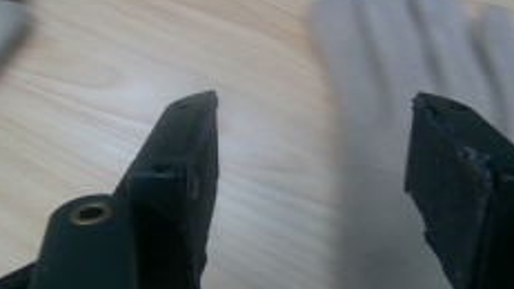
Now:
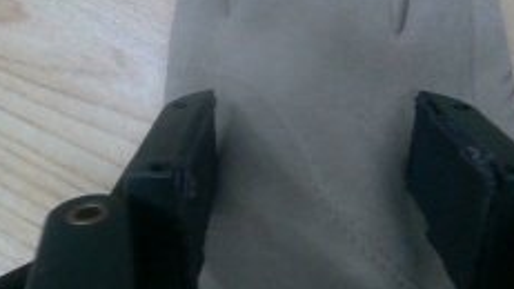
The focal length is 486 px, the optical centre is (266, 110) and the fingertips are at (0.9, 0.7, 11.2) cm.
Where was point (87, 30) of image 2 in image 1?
[270, 138]
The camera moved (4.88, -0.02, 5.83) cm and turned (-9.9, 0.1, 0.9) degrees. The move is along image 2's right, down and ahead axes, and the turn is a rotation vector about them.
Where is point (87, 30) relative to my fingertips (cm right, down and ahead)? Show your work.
In image 1: (270, 138)
Lens distortion: small
Without the rotation = (270, 138) rotated by (9.9, -0.1, -0.9) degrees = (269, 54)
Disparity in x = 269 − 87 = 182 px
Pixels from centre = 269 − 266 = 3 px
Depth = (focal length × move right − pixels from centre × move ahead) / disparity = (486 × 4.88 − 3 × 5.83) / 182 = (2371.68 − 17.49) / 182 = 2354.19 / 182 = 12.9 cm
Right of the camera = (x − centre x) × depth / focal length = (87 − 266) × 12.9 / 486 = -4.8 cm
Down from the camera = (y − centre y) × depth / focal length = (30 − 110) × 12.9 / 486 = -2.1 cm
From the fingertips = (right, down, depth) − fingertips = (-4.8, -2.1, 12.9) − (0.9, 0.7, 11.2) = (-5.7, -2.8, 1.7) cm
Would the fingertips close on that exact spot? no
